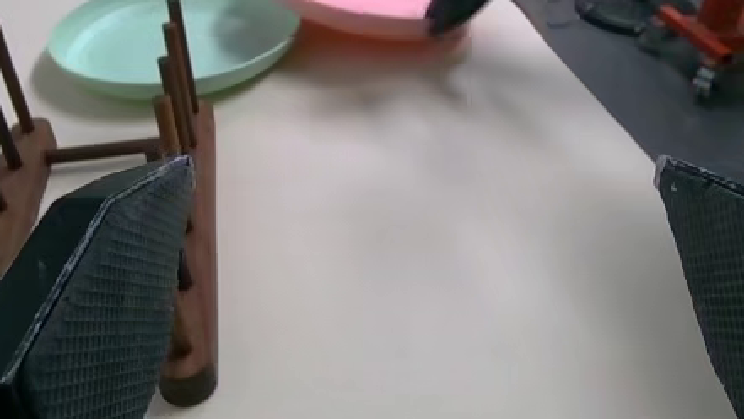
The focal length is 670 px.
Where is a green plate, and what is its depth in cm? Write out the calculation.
Pixel: (105, 43)
Opposite edges: (49, 45), (298, 27)
Span in pixels = √((298 − 49)² + (45 − 27)²) = 250 px
Physical span ≈ 18.9 cm
Depth = focal length × physical span ÷ span in pixels = 670 × 18.9 ÷ 250 = 50.7 cm
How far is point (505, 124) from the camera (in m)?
0.442
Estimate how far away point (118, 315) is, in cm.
7.6
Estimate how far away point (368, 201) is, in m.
0.377
